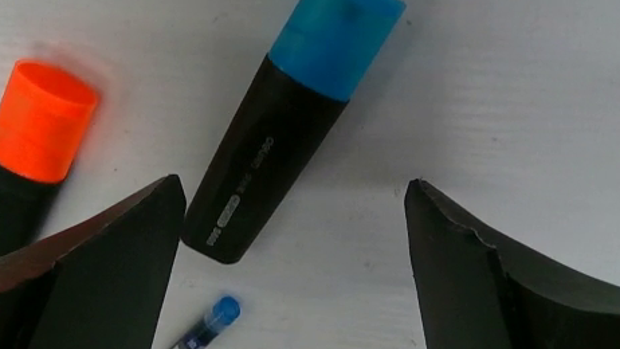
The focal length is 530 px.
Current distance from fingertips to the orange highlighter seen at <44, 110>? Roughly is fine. about 8 centimetres
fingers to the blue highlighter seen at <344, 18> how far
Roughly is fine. about 5 centimetres
